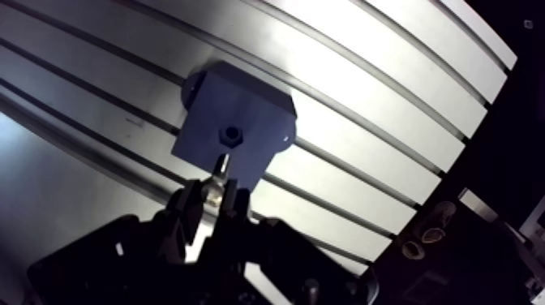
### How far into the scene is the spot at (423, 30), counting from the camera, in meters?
0.259 m

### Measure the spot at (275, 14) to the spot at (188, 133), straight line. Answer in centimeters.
13.7 cm

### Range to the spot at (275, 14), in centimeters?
26.5 cm

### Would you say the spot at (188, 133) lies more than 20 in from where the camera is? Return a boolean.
false

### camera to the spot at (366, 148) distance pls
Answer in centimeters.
31.3 cm

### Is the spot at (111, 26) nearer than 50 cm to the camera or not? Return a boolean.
true

